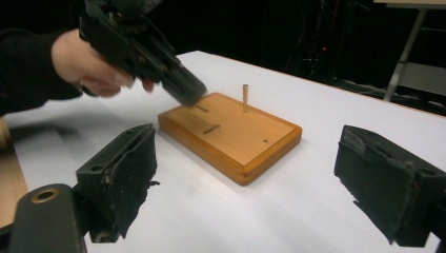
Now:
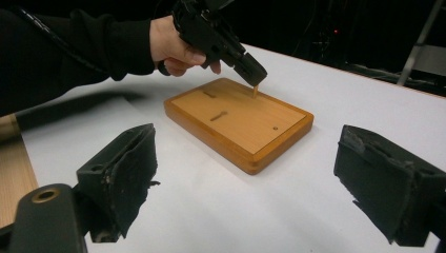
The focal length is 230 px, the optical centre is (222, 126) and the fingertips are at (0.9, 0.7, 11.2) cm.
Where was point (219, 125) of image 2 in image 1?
[211, 138]
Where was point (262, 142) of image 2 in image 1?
[253, 153]
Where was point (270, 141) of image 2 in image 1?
[261, 153]
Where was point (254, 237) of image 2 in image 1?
[245, 245]
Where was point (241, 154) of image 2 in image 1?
[233, 166]
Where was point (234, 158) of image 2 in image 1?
[225, 170]
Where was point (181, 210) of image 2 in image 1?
[173, 220]
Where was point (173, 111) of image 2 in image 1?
[167, 124]
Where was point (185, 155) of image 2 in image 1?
[178, 167]
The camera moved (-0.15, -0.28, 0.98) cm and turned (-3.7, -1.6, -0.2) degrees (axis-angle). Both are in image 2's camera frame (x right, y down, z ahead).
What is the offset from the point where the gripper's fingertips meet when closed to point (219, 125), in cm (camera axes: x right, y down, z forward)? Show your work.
In image 1: (211, 138)
Lens distortion: small
Without the rotation = (211, 138) rotated by (3.7, 1.6, 0.2) degrees = (217, 123)
Disparity in x = 217 - 219 = -2 px, too small to triangulate
Depth by eye ~ 27.6 cm
Right of the camera = (x - centre x) * depth / focal length = (219 - 222) * 27.6 / 230 = -0.4 cm
Down from the camera = (y - centre y) * depth / focal length = (125 - 126) * 27.6 / 230 = -0.1 cm
From the fingertips = (right, down, depth) - fingertips = (-0.4, -0.1, 27.6) - (0.9, 0.7, 11.2) = (-1.3, -0.8, 16.4) cm
Would the fingertips close on that exact spot? no
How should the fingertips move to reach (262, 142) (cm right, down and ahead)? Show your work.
In image 1: (253, 153)
Lens distortion: small
Without the rotation = (253, 153) rotated by (3.7, 1.6, 0.2) degrees = (259, 138)
Disparity in y = 138 - 142 = -4 px, too small to triangulate
Depth by eye ~ 24.8 cm
Right of the camera = (x - centre x) * depth / focal length = (262 - 222) * 24.8 / 230 = 4.3 cm
Down from the camera = (y - centre y) * depth / focal length = (142 - 126) * 24.8 / 230 = 1.7 cm
From the fingertips = (right, down, depth) - fingertips = (4.3, 1.7, 24.8) - (0.9, 0.7, 11.2) = (3.4, 1.0, 13.6) cm
Would the fingertips close on that exact spot? no
